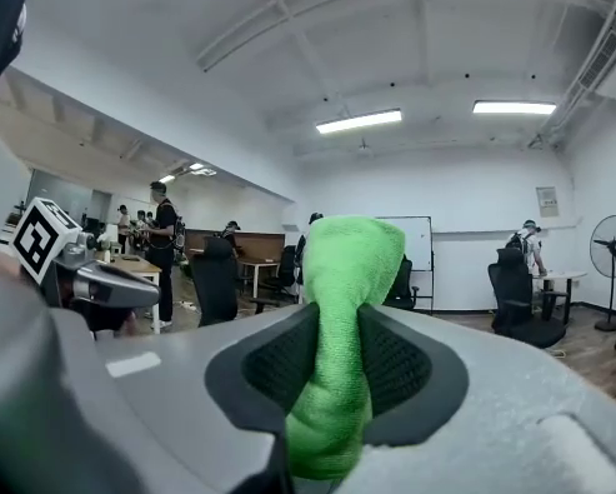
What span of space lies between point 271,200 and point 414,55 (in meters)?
3.996

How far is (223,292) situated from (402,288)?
2331 millimetres

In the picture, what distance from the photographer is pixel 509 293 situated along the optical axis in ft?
3.582

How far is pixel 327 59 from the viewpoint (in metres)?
1.621

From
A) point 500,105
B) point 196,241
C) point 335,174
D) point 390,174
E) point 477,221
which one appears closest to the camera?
point 500,105

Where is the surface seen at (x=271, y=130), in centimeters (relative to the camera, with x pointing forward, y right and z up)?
(302.5, -72.3, 206.0)

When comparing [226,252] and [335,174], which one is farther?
[335,174]

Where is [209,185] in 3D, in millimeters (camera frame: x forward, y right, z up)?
(5670, -3234, 1845)

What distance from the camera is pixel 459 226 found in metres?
2.507

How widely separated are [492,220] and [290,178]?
152.89 inches

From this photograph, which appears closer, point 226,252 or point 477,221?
point 226,252

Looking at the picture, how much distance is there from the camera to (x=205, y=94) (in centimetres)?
190.9

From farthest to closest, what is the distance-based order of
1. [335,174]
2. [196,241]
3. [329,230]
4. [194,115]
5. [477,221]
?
[196,241] → [335,174] → [477,221] → [194,115] → [329,230]

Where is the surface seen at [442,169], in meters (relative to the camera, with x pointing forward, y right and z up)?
(2.616, 2.380, 1.316)

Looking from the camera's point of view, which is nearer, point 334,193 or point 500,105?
point 500,105

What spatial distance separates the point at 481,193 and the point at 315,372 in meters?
3.723

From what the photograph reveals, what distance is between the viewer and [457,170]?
2475 millimetres

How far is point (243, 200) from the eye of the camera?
16.246ft

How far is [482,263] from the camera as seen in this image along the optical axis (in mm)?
2336

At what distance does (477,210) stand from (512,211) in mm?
647

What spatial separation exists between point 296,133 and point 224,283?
2.947m

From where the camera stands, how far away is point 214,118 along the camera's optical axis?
2136 mm

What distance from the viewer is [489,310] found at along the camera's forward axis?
225.5cm
